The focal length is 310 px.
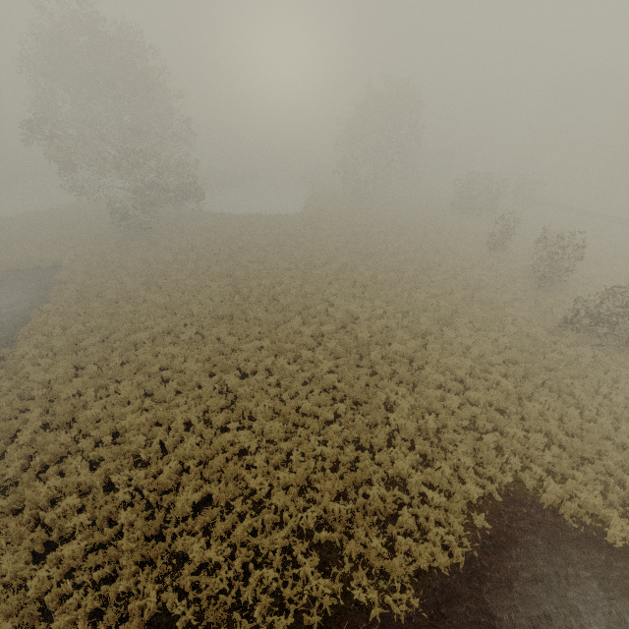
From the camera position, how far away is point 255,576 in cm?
750

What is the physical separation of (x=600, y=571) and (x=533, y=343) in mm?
9890

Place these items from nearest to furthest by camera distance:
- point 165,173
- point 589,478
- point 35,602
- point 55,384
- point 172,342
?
point 35,602
point 589,478
point 55,384
point 172,342
point 165,173

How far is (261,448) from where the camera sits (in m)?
10.9

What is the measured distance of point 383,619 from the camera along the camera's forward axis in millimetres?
7094

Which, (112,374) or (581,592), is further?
(112,374)

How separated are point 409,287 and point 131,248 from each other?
23.9 m

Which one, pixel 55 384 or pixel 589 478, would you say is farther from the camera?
pixel 55 384

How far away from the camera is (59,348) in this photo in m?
15.6

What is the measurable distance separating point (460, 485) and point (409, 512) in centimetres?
173

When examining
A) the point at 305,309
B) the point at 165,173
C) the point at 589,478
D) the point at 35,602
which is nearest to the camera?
the point at 35,602

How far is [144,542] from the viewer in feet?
27.0

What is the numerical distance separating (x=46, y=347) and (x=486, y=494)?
787 inches

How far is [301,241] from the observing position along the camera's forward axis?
28656mm

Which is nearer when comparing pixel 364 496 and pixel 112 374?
pixel 364 496

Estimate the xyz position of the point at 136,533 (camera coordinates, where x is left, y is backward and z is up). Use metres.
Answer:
(4.69, -8.27, -5.75)

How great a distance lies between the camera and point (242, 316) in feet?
58.3

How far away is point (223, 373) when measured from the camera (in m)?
13.7

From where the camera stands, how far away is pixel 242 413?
12250mm

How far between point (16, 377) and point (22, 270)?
646 inches

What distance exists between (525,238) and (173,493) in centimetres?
3413

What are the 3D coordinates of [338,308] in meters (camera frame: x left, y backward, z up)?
(-1.44, -18.86, 0.38)
